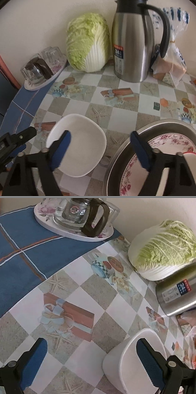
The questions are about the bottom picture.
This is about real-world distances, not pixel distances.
spatial distance pixel x=159, y=325 to pixel x=71, y=215: 373 millimeters.
farther target (pixel x=148, y=338, pixel x=127, y=215): Pixel x=127, y=215.
depth at pixel x=41, y=307: 167 millimeters.
camera-to-pixel x=120, y=283 distance: 281 millimeters.
pixel x=91, y=314 z distance from camera: 206 millimeters.
